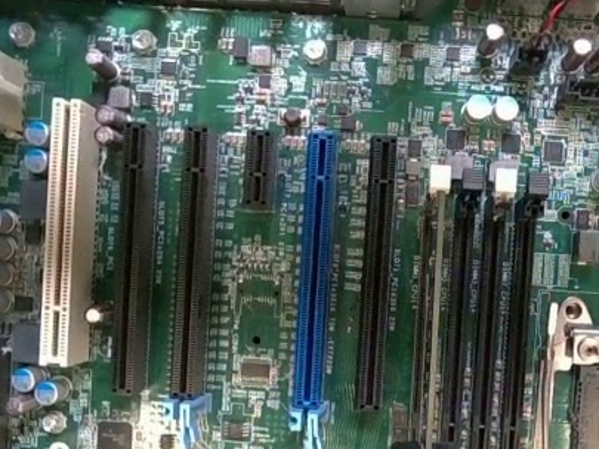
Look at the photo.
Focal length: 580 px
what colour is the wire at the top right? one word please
red
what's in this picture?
a close-up of a computer circuit board with a row of long expansion slots, memory slots on the right and lots of small electronic parts.
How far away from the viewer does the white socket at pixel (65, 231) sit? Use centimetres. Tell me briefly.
The camera sees the white socket at pixel (65, 231) at a depth of 18.1 cm.
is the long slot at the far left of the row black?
no, it's cream-white
